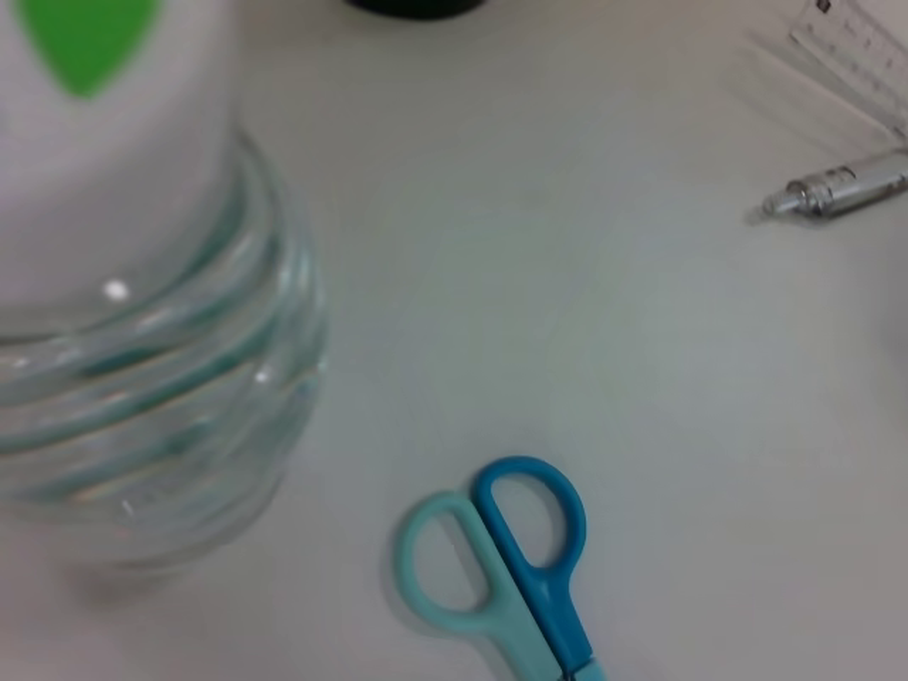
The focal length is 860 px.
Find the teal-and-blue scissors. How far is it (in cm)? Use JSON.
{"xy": [528, 616], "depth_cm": 22.2}
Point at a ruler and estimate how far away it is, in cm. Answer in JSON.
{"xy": [833, 29], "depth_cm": 30.8}
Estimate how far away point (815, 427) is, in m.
0.26
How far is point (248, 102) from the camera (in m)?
0.25
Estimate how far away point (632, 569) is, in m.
0.24
